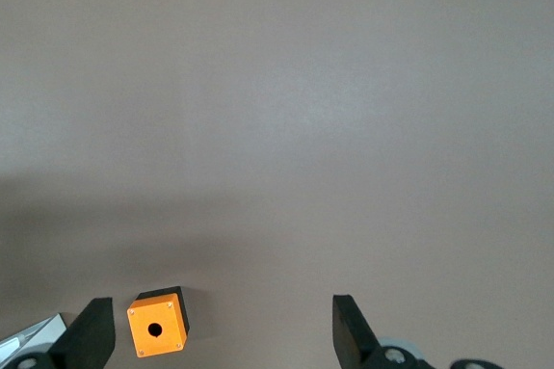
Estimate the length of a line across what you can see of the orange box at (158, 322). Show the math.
Actual span ~ 9.7 cm
Edges: (152, 291), (164, 353)
Span in the image = sqrt((164 - 152)**2 + (353 - 291)**2) = 63 px
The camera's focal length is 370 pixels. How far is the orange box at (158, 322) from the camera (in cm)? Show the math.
Depth = focal length * actual span / span in the image = 370 * 9.7 / 63 = 57.0 cm
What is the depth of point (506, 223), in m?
0.59
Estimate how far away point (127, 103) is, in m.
0.60
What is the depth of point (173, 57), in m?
0.59
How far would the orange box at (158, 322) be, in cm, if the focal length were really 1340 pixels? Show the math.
Depth = focal length * actual span / span in the image = 1340 * 9.7 / 63 = 206.3 cm
